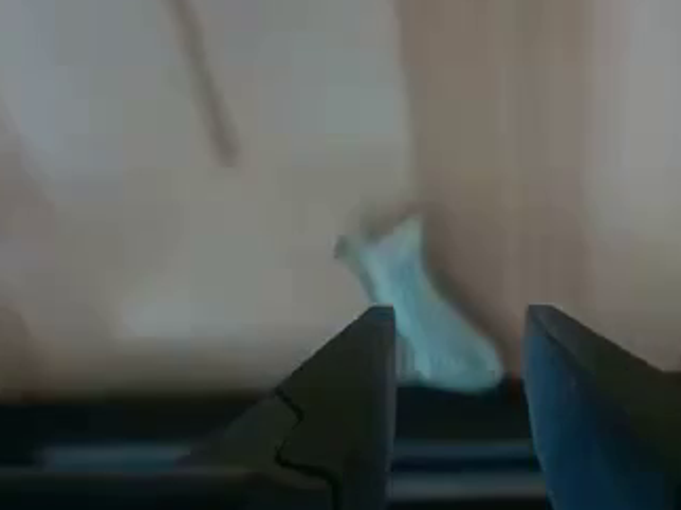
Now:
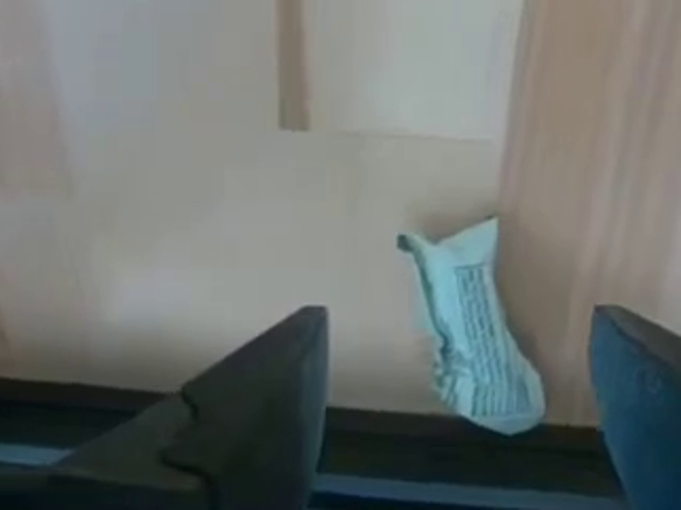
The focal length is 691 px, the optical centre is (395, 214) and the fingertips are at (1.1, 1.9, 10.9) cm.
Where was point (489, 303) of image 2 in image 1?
[427, 287]
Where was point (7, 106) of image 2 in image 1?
out of view
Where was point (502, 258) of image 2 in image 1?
[432, 245]
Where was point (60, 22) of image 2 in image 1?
[17, 105]
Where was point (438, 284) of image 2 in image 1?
[379, 279]
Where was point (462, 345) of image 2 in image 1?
[411, 327]
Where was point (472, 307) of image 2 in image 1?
[413, 293]
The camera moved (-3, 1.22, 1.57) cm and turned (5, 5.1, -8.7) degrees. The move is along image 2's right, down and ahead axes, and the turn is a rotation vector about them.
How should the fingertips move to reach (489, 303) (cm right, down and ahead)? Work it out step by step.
In image 1: (427, 287)
Lens distortion: small
Without the rotation = (427, 287) rotated by (-5, -5.1, 8.7) degrees = (349, 348)
Shift in x = 349 - 489 = -140 px
Pixels from centre = 349 - 395 = -46 px
Depth = (focal length × move right - pixels from centre × move ahead) / shift = (691 × (-3) - (-46) × 1.57) / (-140) = (-2073 - (-72.22)) / (-140) = -2000.78 / (-140) = 14.3 cm
Right of the camera = (x - centre x) × depth / focal length = (489 - 395) × 14.3 / 691 = 1.9 cm
Down from the camera = (y - centre y) × depth / focal length = (303 - 214) × 14.3 / 691 = 1.8 cm
Offset = (right, down, depth) - fingertips = (1.9, 1.8, 14.3) - (1.1, 1.9, 10.9) = (0.8, -0.1, 3.4) cm
Would closing now pinch that exact spot? no
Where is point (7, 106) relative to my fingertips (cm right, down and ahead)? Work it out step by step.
In image 1: out of view, so can't triangulate
Estimated depth ≈ 14.0 cm
Right of the camera = (x - centre x) × depth / focal length = (7 - 395) × 14.0 / 691 = -7.9 cm
Down from the camera = (y - centre y) × depth / focal length = (106 - 214) × 14.0 / 691 = -2.2 cm
Offset = (right, down, depth) - fingertips = (-7.9, -2.2, 14.0) - (1.1, 1.9, 10.9) = (-9.0, -4.1, 3.1) cm
Would closing now pinch that exact spot? no
